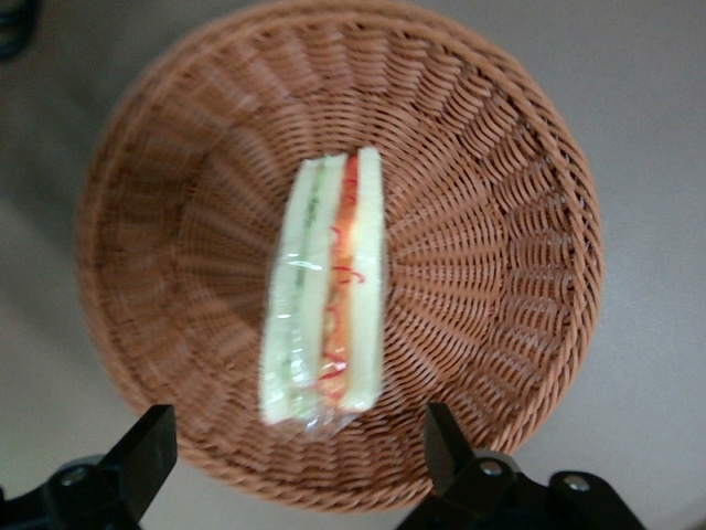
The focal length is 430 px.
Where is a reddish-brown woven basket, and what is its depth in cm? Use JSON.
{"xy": [496, 221], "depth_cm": 26.5}
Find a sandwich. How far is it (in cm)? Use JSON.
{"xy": [329, 297], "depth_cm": 19.4}
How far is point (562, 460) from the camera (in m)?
0.31
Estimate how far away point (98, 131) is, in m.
0.28
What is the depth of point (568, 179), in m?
0.22
